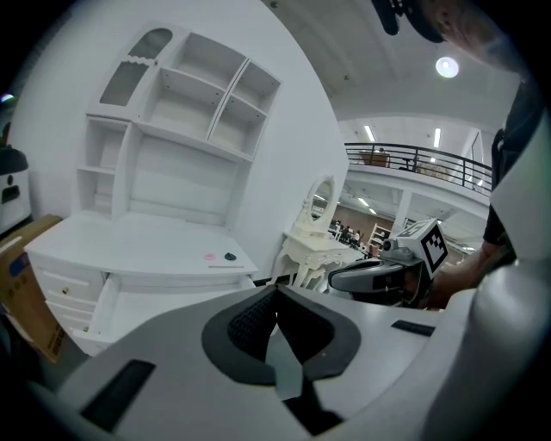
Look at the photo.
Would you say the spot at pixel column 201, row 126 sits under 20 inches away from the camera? no
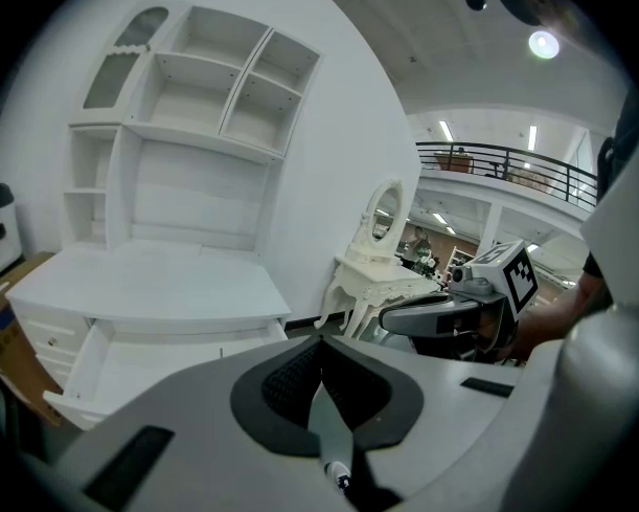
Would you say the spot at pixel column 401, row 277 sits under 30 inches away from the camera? no
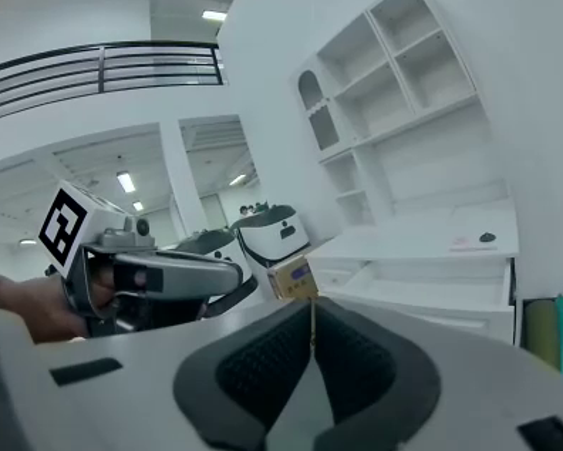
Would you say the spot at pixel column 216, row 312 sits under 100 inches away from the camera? yes
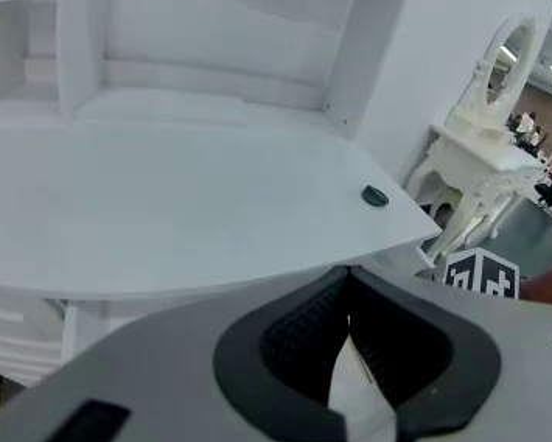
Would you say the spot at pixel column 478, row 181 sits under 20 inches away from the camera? no
